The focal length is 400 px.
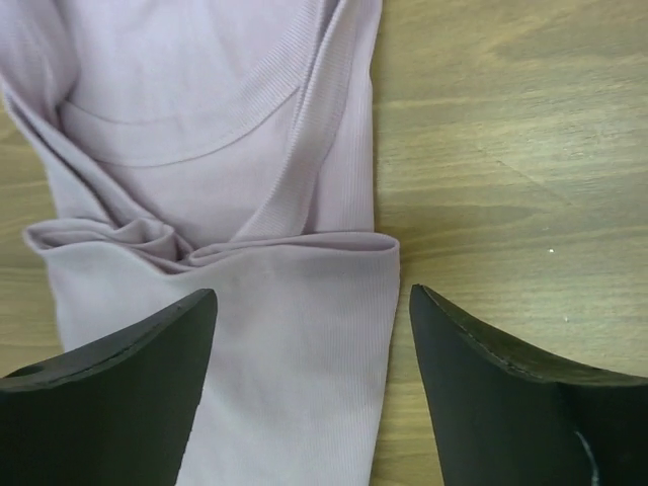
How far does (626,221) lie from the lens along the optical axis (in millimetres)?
174

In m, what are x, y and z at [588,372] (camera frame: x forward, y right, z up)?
(0.073, 0.049, -0.023)

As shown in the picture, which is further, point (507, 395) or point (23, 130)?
point (23, 130)

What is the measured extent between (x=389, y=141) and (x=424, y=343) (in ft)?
0.34

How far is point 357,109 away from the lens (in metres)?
0.20

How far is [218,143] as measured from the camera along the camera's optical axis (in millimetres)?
217

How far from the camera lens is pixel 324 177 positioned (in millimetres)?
205

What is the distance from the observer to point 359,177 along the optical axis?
201mm

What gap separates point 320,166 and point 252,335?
0.10 meters

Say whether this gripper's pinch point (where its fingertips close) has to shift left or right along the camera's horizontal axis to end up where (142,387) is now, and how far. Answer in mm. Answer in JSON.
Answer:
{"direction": "left", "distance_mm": 37}

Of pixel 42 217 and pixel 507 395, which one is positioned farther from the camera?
pixel 42 217

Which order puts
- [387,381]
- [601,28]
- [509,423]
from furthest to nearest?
[387,381] > [601,28] > [509,423]

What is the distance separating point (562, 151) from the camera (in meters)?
0.18

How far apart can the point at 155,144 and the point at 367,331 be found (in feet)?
0.52

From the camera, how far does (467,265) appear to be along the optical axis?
0.641 ft

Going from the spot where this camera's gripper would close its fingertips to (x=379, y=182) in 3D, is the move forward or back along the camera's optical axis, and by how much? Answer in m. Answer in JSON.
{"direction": "forward", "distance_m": 0.050}

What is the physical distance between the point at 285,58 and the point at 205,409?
0.699 feet

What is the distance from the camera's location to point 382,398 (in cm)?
22.1

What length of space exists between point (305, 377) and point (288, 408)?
0.081 feet

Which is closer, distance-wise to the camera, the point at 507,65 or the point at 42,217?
the point at 507,65

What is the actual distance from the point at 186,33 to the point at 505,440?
0.750 ft

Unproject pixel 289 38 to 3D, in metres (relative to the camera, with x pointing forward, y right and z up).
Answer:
(0.197, -0.018, 0.102)

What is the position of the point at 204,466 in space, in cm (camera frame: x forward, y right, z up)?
(25.5, -7.9, -14.2)

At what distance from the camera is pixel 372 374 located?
21.9cm

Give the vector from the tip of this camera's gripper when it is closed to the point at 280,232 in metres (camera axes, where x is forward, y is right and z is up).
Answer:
(0.059, -0.018, 0.026)

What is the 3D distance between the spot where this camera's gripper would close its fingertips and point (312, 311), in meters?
0.07

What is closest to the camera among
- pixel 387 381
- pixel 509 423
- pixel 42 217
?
pixel 509 423
